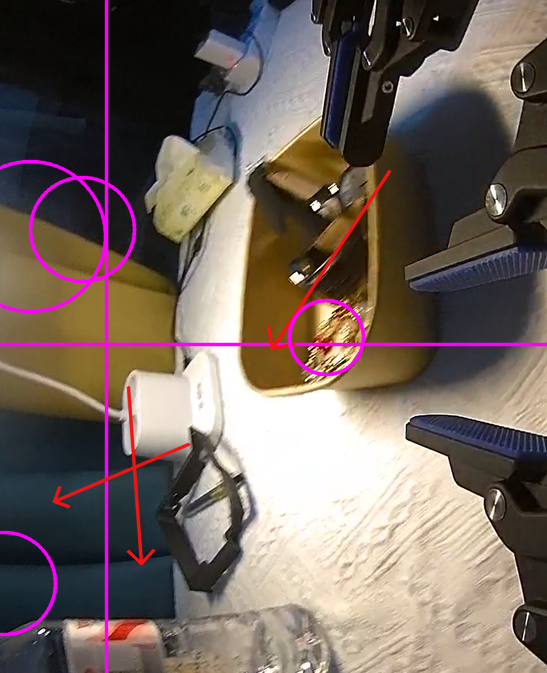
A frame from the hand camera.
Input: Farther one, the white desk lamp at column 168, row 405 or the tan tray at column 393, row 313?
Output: The white desk lamp is more distant.
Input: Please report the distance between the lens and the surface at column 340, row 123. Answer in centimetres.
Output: It's 16.3 centimeters away.
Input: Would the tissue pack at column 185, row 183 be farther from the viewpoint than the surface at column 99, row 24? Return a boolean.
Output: false
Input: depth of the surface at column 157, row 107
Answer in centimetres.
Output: 69.1 centimeters, roughly.
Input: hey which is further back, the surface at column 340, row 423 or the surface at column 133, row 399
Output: The surface at column 133, row 399 is further away.
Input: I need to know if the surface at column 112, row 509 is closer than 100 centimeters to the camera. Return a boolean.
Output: true
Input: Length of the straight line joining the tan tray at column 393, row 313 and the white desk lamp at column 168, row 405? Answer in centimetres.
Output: Somewhere around 28.9 centimeters.
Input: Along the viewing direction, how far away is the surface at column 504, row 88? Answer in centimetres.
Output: The camera is 18.1 centimeters from the surface at column 504, row 88.
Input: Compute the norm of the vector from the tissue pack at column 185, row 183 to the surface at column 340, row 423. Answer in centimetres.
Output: The distance is about 33.9 centimeters.
